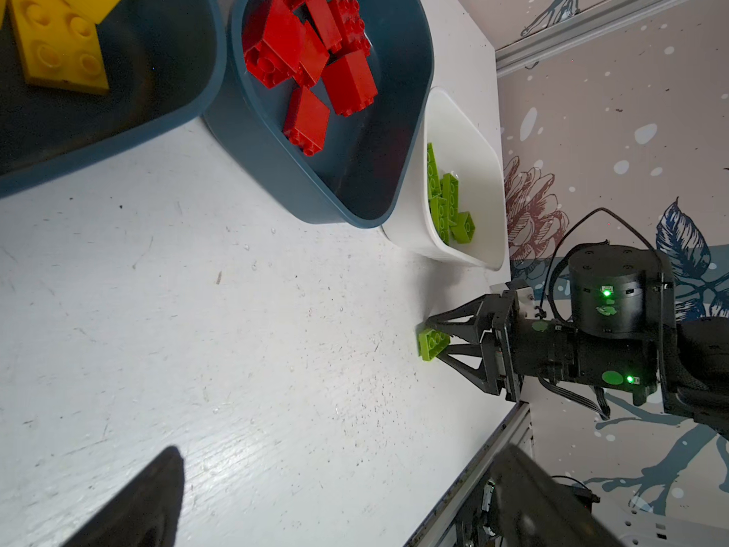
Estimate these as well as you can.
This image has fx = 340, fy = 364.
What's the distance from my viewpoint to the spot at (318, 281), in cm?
29.7cm from the camera.
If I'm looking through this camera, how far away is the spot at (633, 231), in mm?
648mm.
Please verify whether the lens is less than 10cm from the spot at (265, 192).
No
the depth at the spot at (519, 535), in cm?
That's 8.8cm.
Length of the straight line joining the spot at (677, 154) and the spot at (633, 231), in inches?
That's roughly 5.5in.
